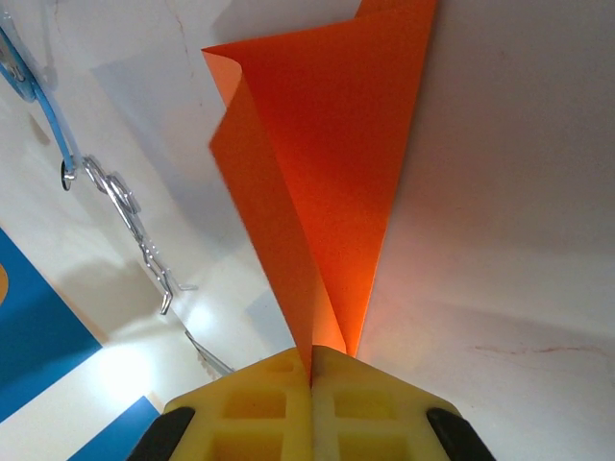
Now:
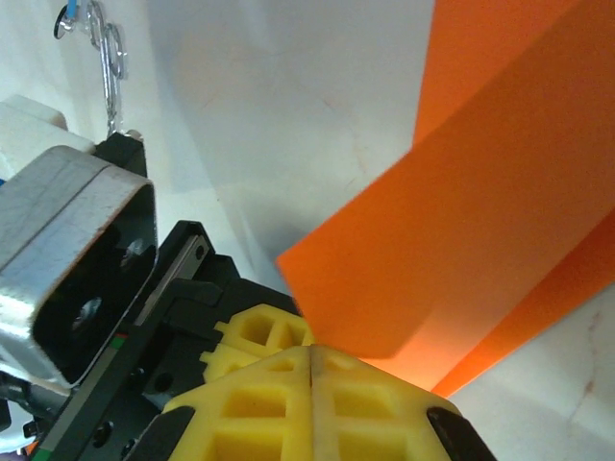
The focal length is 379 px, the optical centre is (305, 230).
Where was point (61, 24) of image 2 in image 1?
[66, 177]
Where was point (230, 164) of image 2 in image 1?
[264, 282]
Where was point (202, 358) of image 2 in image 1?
out of view
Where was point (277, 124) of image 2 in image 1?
hidden
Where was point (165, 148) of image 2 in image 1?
[200, 265]
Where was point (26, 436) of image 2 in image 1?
out of view
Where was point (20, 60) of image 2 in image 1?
[46, 218]
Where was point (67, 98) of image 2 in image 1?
[94, 229]
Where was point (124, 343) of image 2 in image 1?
out of view
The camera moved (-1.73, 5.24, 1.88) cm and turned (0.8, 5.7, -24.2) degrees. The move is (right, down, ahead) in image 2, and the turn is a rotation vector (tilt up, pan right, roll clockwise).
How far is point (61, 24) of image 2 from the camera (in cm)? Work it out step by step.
Match in image 1: (66, 177)
Lens distortion: small
With the camera's turn undone = (66, 177) rotated by (-0.8, -5.7, 24.2) degrees = (58, 72)
Parallax in y = 72 - 24 = 48 px
Pixels from centre = 72 - 230 = -158 px
Depth = (focal length * move down - pixels from centre * move ahead) / parallax = (379 * 5.24 - (-158) * 1.88) / 48 = (1985.96 - (-297.04)) / 48 = 2283 / 48 = 47.6 cm
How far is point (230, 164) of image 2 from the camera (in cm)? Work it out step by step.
Match in image 1: (264, 282)
Lens distortion: small
With the camera's turn undone = (264, 282) rotated by (-0.8, -5.7, 24.2) degrees = (207, 258)
Parallax in y = 258 - 164 = 94 px
Pixels from centre = 258 - 230 = 28 px
Depth = (focal length * move down - pixels from centre * move ahead) / parallax = (379 * 5.24 - 28 * 1.88) / 94 = (1985.96 - 52.64) / 94 = 1933.32 / 94 = 20.6 cm
